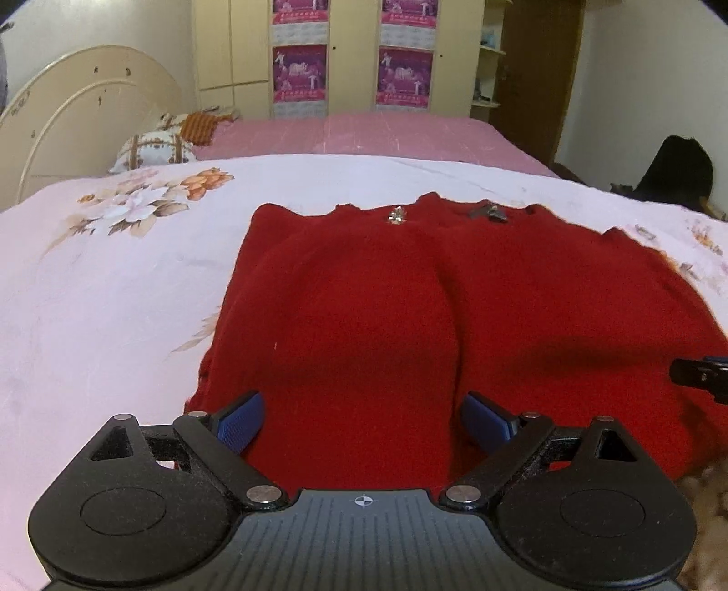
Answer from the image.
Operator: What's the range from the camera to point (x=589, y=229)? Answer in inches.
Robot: 11.5 inches.
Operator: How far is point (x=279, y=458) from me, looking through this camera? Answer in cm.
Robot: 13.4 centimetres.
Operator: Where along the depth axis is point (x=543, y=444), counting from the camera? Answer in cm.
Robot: 8.1 centimetres.
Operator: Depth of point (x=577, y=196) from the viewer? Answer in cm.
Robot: 39.9 centimetres.
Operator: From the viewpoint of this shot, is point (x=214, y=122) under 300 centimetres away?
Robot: Yep.
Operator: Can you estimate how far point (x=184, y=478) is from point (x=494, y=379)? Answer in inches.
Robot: 5.7 inches.
